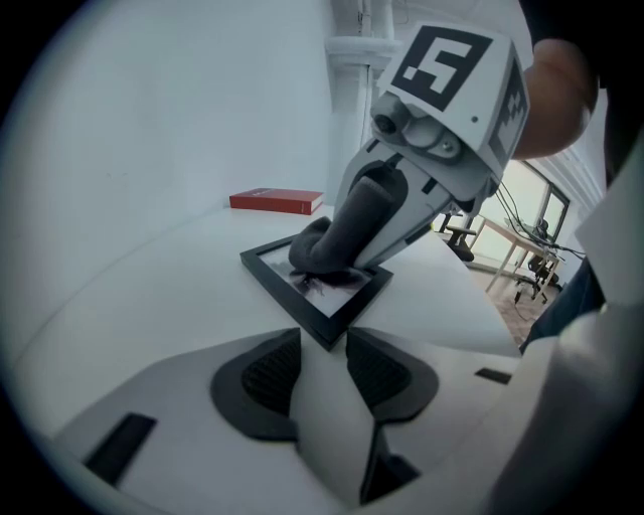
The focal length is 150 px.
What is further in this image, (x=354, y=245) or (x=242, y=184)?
(x=242, y=184)

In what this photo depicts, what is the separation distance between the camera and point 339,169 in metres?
1.533

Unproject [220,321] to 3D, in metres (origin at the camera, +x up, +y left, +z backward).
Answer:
(-0.056, 0.090, -0.111)

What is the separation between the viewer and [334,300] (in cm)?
13.9

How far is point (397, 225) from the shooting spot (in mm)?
109

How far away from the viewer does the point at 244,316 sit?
120mm

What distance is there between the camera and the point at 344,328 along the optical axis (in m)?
0.110

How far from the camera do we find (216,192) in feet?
1.185

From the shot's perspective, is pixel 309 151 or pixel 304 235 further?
pixel 309 151

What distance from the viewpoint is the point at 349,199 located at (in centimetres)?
12.2

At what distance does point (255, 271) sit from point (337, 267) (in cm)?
9.2

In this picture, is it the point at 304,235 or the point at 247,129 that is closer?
the point at 304,235

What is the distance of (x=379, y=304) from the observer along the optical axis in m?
0.145

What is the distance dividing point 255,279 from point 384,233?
0.467 feet

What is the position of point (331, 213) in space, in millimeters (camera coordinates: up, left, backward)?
(120, -22, -411)

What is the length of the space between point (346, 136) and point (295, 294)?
1800 millimetres

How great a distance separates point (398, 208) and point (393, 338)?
9.4 centimetres

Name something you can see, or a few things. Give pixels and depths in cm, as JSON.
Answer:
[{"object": "cloth", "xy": [337, 241], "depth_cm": 13.2}]
